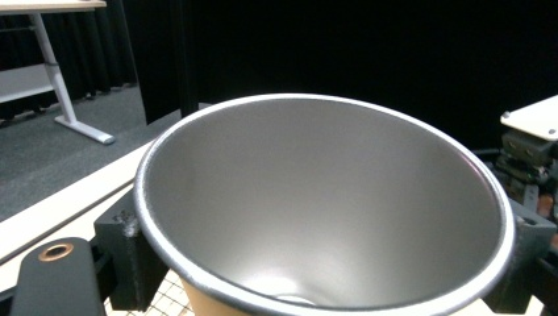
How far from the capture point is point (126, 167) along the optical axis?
16.81 inches

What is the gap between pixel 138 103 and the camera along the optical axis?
211.7cm

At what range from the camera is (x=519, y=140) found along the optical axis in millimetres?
300

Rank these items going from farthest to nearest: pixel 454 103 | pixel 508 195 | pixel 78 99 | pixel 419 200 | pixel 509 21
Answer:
pixel 78 99
pixel 454 103
pixel 509 21
pixel 508 195
pixel 419 200

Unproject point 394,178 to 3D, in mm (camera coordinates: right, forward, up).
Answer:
(36, 90, -6)

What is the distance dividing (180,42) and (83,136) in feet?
2.966

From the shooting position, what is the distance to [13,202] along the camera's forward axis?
1.194m

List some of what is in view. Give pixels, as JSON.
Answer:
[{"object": "cup", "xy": [323, 211]}]

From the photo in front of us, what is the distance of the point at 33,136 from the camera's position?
5.387 ft

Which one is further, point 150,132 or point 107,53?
point 107,53

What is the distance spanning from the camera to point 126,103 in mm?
2105

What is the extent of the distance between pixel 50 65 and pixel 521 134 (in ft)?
6.696

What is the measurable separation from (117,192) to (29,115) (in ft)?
6.773

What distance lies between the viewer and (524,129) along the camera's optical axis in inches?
11.49

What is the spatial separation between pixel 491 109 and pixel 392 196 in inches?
27.73

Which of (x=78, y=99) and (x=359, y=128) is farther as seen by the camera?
(x=78, y=99)

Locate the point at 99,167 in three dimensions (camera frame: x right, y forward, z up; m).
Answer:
(-0.906, 1.431, -0.049)

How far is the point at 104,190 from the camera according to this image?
0.382 metres
